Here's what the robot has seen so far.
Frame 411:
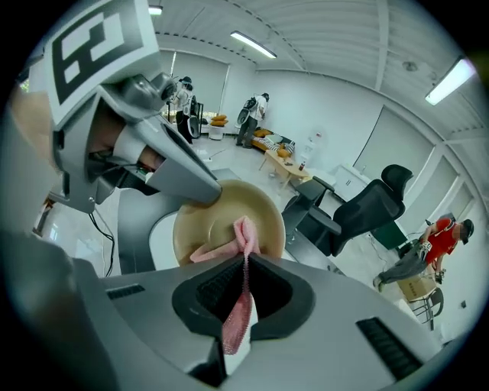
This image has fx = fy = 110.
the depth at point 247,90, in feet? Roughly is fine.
10ft
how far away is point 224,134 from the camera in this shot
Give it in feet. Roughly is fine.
13ft
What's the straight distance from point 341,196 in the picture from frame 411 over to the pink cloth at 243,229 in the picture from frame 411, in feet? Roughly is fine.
10ft
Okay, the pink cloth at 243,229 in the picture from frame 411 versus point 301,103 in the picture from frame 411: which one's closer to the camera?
The pink cloth at 243,229 in the picture from frame 411
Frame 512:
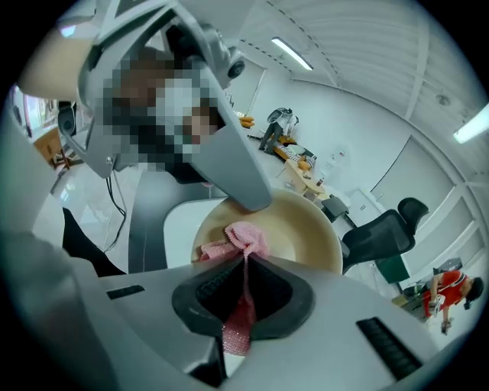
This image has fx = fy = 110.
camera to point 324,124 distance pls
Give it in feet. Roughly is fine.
8ft
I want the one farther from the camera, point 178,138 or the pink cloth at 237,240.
The pink cloth at 237,240
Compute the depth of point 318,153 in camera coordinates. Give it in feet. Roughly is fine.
9ft
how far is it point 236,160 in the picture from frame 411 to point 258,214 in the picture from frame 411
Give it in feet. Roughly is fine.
9ft
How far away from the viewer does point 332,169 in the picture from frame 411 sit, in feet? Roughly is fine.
8ft
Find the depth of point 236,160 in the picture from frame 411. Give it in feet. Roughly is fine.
8ft
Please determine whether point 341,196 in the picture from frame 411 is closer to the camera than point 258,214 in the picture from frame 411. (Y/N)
N
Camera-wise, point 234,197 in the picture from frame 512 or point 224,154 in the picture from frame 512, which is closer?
Point 224,154 in the picture from frame 512
